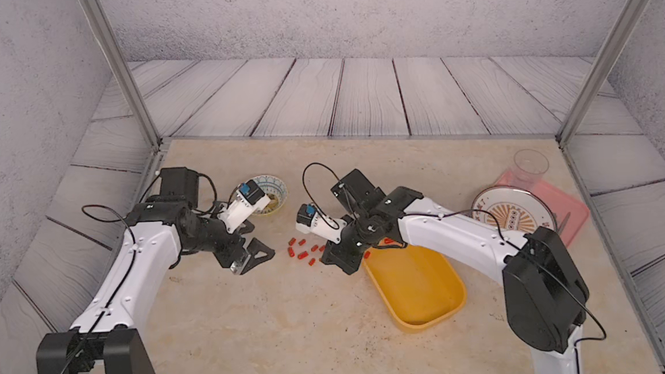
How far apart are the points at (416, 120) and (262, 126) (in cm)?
44.2
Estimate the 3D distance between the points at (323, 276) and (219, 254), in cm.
29.0
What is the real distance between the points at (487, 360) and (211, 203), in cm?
61.0
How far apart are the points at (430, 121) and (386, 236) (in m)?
0.64
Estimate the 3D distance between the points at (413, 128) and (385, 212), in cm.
63.9
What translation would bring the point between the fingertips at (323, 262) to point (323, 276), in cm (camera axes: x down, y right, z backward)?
4.9, -0.4, -8.7
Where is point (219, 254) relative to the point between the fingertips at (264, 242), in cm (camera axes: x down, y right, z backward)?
0.8, -6.6, 7.9
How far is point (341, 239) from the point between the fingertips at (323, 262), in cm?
11.0
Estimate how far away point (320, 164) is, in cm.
73.9
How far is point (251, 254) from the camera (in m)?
0.73
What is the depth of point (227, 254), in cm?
73.7
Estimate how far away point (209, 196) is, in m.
0.73
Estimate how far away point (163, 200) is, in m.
0.67
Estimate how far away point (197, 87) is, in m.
1.15
